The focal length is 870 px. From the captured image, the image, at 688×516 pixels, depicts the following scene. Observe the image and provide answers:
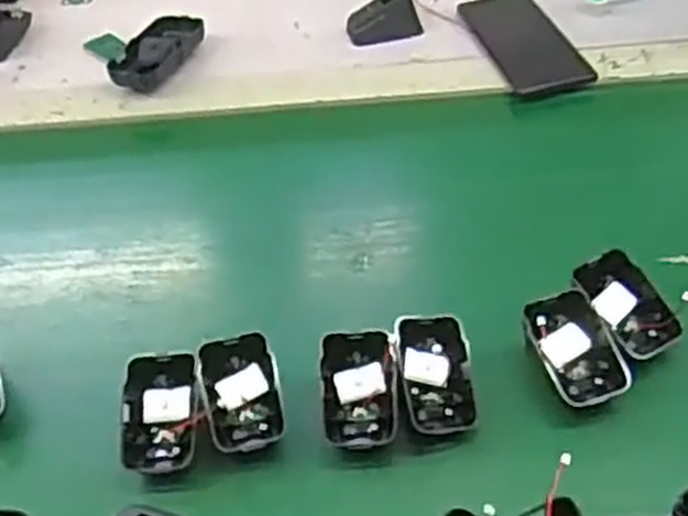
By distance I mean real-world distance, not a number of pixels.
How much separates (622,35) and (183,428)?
0.543m

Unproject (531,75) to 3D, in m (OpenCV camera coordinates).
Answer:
(0.163, -0.160, 0.760)

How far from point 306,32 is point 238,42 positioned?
67 mm

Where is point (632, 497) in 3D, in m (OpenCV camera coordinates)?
(0.158, 0.131, 0.481)

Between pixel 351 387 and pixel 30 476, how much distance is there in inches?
8.08

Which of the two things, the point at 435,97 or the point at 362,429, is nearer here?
the point at 362,429

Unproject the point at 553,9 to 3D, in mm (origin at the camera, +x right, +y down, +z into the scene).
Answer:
(202, -240, 839)

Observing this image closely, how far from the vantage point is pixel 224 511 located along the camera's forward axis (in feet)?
1.621

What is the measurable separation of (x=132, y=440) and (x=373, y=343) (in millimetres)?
151

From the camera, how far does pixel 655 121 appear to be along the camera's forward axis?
2.334 ft

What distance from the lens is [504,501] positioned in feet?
1.600

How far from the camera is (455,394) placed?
0.516 meters

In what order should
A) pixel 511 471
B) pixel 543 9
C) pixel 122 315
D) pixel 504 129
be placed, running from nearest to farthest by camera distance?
pixel 511 471, pixel 122 315, pixel 504 129, pixel 543 9

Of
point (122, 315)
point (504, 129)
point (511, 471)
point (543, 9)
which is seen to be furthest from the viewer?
point (543, 9)

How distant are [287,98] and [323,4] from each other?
0.165 metres

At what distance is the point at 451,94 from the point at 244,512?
0.423 m

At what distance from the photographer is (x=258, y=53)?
827 millimetres

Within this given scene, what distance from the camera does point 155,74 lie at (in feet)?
2.592

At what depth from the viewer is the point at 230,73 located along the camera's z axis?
81.1 centimetres

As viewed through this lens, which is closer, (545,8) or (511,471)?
(511,471)

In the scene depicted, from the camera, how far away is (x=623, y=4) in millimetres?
836

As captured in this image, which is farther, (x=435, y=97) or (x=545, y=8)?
(x=545, y=8)

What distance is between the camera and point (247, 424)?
0.515 m
